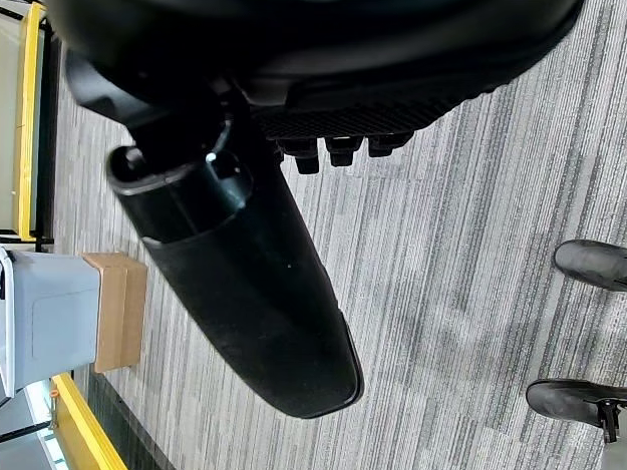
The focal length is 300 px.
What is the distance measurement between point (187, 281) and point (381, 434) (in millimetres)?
790

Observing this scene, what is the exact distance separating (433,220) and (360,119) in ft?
2.036

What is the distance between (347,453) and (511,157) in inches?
30.12

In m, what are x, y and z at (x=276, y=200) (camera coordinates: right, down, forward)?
(-0.009, -0.008, 0.075)

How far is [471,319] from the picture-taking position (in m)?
0.600

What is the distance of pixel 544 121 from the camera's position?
54.4 centimetres

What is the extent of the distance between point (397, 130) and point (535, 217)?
0.603m

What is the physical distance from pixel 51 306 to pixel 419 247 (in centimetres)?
146.1

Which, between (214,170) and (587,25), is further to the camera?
(587,25)

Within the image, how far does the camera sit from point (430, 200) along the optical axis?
2.127 ft

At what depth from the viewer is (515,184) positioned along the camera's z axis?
1.854 feet

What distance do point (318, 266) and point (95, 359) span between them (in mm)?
1752

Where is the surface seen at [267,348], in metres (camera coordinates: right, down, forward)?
(-0.013, 0.032, 0.086)

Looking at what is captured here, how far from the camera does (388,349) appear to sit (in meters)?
0.693

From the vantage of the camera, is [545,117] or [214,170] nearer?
[214,170]

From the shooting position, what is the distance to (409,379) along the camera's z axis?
2.174 ft

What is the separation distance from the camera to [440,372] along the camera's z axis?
2.059ft

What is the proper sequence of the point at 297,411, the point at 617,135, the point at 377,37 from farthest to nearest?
the point at 617,135
the point at 297,411
the point at 377,37

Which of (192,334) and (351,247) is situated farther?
(192,334)

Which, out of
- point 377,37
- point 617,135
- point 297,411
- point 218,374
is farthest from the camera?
point 218,374

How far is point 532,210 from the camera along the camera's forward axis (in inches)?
21.68

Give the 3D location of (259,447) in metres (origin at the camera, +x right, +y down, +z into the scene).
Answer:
(-0.175, 0.684, 0.955)

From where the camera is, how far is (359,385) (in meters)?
0.108
